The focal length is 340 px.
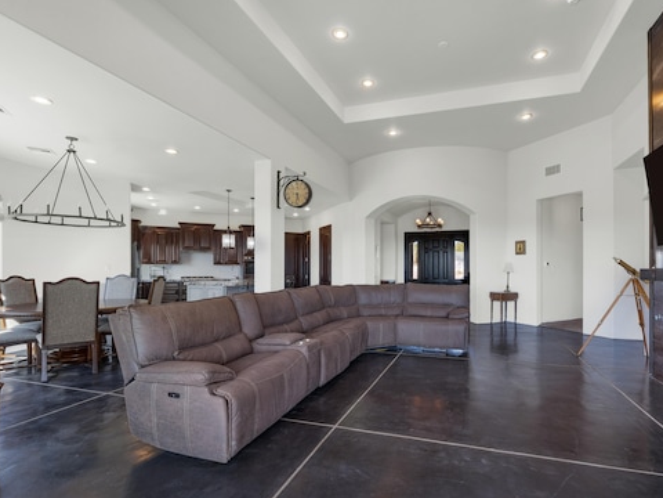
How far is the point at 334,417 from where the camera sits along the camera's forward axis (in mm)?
2676

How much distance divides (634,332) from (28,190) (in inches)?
381

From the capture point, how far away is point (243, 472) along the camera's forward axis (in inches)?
78.6

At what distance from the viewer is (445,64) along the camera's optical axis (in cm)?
453

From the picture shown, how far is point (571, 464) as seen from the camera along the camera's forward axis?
6.00 feet

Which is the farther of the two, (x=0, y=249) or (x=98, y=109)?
(x=0, y=249)

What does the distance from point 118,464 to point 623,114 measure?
22.7 ft

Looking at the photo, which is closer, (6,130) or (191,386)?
(191,386)

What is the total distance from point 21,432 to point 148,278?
787 centimetres

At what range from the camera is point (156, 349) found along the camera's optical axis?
8.01 ft

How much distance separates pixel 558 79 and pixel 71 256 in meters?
8.22

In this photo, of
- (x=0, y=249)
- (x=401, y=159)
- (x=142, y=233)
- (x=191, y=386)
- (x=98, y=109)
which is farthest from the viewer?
(x=142, y=233)

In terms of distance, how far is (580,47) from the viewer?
4023mm

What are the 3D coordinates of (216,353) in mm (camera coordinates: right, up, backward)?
(-861, -814, -2742)

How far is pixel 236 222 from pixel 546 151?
8.47m

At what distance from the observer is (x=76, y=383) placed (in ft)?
12.4

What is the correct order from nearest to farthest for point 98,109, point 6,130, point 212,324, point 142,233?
point 212,324, point 98,109, point 6,130, point 142,233

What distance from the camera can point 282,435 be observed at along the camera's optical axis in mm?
2428

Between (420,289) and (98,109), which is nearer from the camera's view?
(98,109)

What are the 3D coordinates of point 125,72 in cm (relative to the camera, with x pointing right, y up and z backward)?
(-170, 147, -321)

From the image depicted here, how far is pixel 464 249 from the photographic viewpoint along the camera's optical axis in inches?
374

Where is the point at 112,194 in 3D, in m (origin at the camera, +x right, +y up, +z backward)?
(-3.88, 0.95, -6.81)

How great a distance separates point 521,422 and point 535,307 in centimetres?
467
